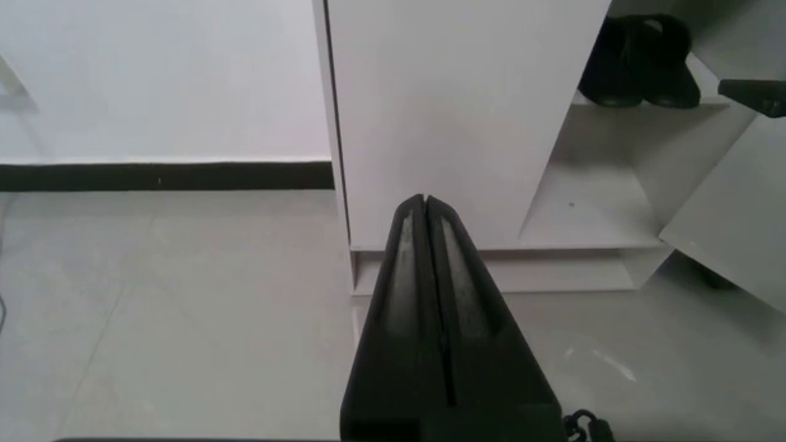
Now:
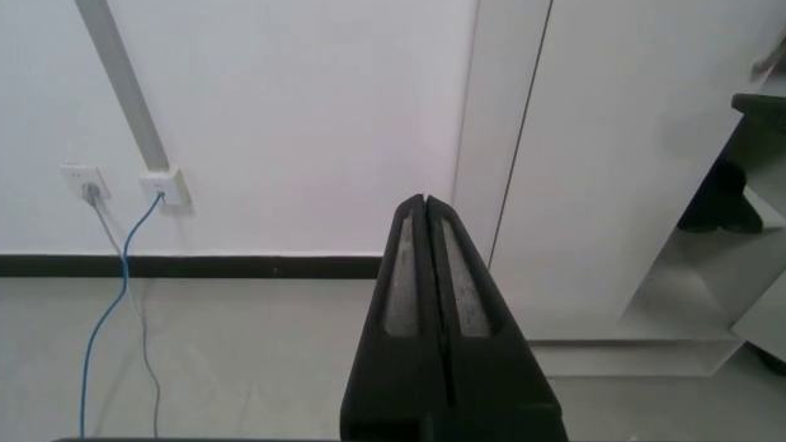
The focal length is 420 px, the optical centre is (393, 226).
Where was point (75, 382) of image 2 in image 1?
out of view
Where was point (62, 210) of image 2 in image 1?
out of view
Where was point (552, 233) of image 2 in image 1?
[406, 100]
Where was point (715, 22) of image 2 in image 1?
out of view
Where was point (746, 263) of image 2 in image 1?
[681, 153]
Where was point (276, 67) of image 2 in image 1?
out of view
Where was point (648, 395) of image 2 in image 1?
[568, 314]
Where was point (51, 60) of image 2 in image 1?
out of view
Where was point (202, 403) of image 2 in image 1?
[55, 325]
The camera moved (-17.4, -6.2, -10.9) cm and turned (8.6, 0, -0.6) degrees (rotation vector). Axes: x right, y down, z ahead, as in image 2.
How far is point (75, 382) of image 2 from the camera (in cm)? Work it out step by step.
In image 1: out of view, so can't triangulate
Estimated depth ≈ 68.3 cm
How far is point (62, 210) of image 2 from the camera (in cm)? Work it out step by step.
In image 1: out of view, so can't triangulate
Estimated depth ≈ 72.5 cm
